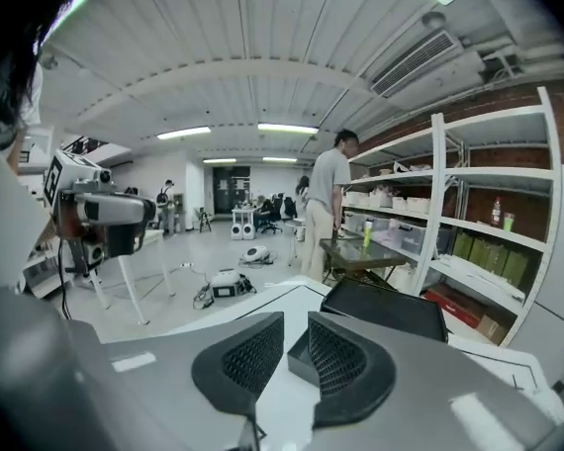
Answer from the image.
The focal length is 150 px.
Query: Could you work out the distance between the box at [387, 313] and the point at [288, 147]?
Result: Roughly 5.83 m
